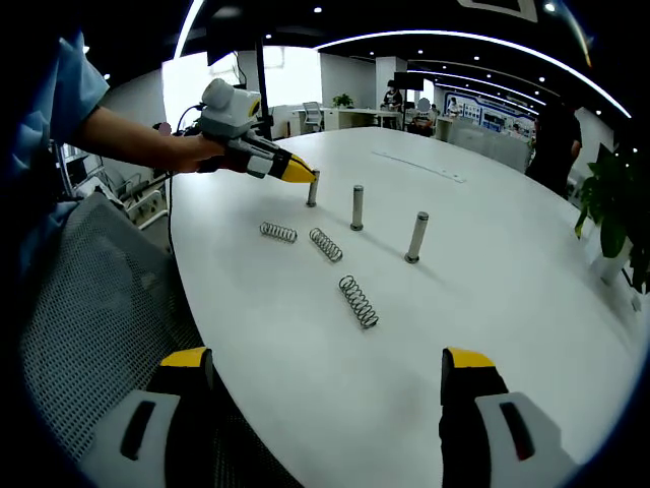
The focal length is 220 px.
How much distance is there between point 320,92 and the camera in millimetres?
4030

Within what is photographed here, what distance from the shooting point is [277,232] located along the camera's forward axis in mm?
263

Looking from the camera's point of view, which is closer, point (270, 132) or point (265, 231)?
point (265, 231)

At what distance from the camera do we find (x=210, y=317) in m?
0.173

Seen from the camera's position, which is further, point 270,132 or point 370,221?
point 270,132

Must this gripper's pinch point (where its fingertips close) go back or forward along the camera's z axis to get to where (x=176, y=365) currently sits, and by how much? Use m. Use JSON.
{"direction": "back", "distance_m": 0.052}

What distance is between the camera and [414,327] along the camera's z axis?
163 millimetres

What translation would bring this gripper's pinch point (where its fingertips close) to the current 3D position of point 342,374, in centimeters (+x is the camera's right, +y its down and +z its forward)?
(0.6, 2.7, 1.1)

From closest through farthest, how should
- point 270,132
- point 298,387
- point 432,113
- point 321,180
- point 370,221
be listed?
point 298,387, point 370,221, point 321,180, point 270,132, point 432,113

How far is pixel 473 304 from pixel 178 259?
13.99 inches

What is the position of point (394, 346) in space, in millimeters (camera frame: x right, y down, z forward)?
(52, 74, 152)

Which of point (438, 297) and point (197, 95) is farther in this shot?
point (197, 95)

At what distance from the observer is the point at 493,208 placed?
13.05 inches

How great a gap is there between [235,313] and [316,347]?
0.082 m

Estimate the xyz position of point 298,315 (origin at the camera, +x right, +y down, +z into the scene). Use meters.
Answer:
(-0.026, 0.055, 0.178)

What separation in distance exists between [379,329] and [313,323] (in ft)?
0.180

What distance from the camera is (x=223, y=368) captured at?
0.447 feet

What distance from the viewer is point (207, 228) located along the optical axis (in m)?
0.294

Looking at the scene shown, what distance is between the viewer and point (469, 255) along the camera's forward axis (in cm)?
23.0

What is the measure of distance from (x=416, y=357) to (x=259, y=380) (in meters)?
0.120

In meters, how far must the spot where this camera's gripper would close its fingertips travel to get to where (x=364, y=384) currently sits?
0.039

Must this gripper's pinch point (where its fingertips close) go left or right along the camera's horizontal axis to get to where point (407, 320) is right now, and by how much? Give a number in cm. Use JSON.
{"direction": "right", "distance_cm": 6.4}

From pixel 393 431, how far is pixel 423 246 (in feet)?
0.678

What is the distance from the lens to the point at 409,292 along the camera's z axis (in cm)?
19.3

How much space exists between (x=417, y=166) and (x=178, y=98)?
4.363 meters

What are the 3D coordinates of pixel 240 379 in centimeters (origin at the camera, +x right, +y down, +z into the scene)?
(-6.6, 9.6, 13.1)

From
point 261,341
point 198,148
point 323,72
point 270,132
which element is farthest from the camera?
point 323,72
